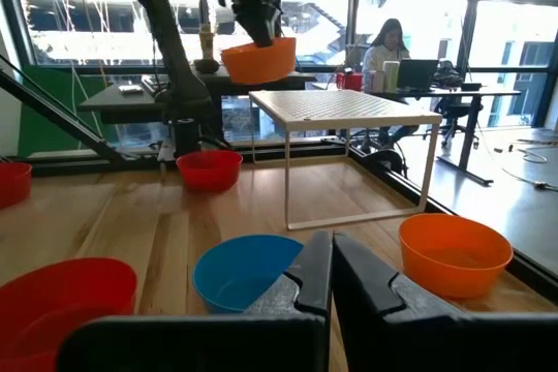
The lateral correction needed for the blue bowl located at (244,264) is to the left.
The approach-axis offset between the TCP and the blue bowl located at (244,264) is 226 mm.
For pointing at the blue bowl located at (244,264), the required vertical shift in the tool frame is down.
